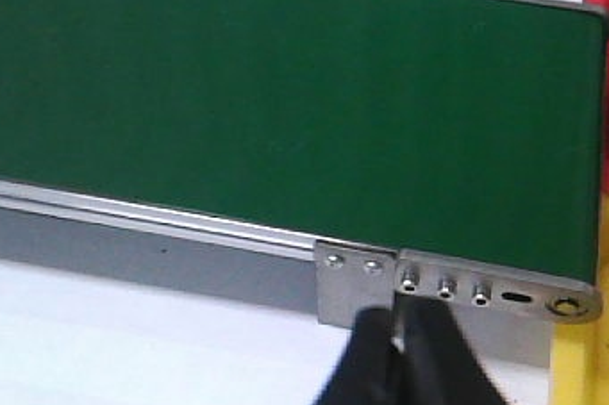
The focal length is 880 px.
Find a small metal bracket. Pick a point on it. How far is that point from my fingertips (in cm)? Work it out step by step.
Where the fingertips would meet: at (417, 373), depth ≈ 11.7 cm
Small metal bracket: at (358, 277), depth ≈ 35.8 cm
Ahead = object depth − fingertip depth = 35.8 − 11.7 = 24.1 cm
Right of the fingertips ≈ -1.8 cm
Down from the fingertips ≈ 2.7 cm
Straight-line distance = √(ahead² + right² + down²) = √(24.1² + (-1.8)² + 2.7²) = 24.3 cm
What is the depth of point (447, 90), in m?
0.394
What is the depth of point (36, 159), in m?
0.360
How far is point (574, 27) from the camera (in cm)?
41.9
